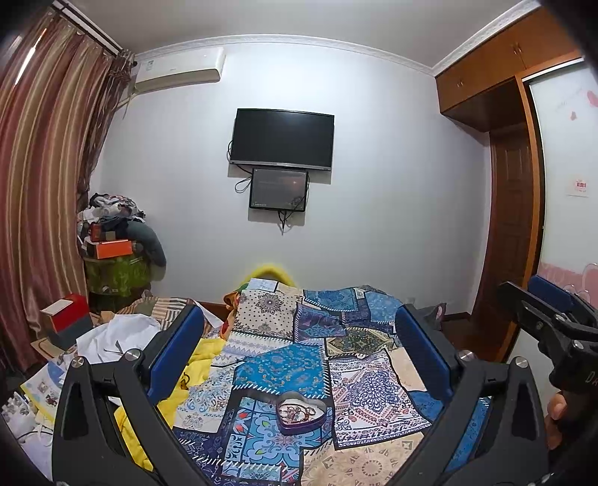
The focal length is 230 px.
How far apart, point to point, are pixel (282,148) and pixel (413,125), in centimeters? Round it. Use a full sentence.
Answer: Measured in 3D, the distance from pixel (282,148) to pixel (413,125) is 118 cm.
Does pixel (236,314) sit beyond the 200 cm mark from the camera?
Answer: No.
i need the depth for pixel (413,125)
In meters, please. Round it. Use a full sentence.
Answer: The distance from the camera to pixel (413,125) is 1.65 m.
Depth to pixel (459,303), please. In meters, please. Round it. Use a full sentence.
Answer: The depth of pixel (459,303) is 1.94 m.
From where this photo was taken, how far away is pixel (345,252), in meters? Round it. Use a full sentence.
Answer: Pixel (345,252) appears at a camera distance of 1.75 m.
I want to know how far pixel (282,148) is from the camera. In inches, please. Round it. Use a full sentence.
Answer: The depth of pixel (282,148) is 61 in.
